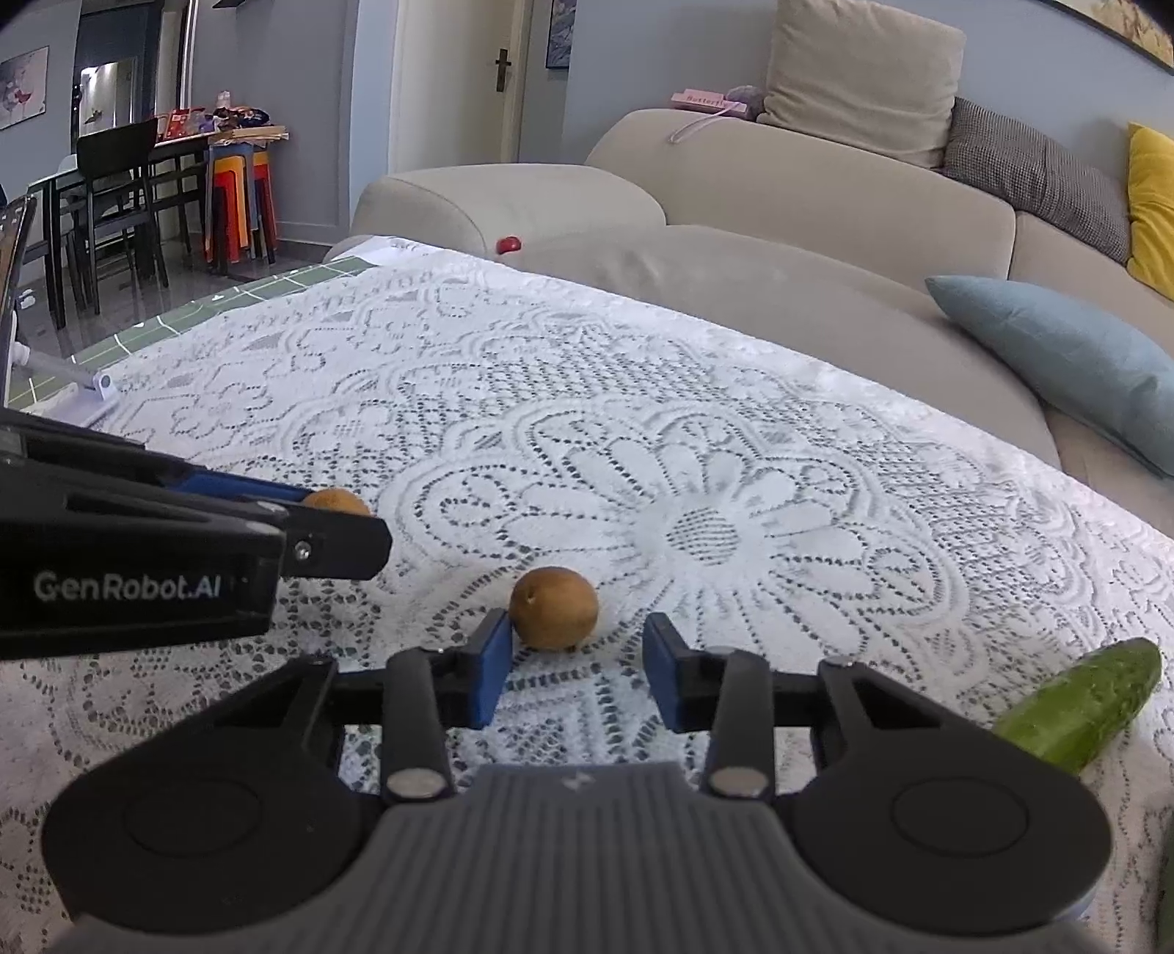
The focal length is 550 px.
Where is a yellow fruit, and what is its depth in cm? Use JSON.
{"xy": [552, 601], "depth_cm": 15.7}
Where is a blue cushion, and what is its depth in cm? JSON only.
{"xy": [1012, 319], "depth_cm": 47.7}
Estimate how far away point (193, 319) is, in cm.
39.5
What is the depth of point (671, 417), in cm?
30.4
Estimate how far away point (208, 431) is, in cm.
25.2
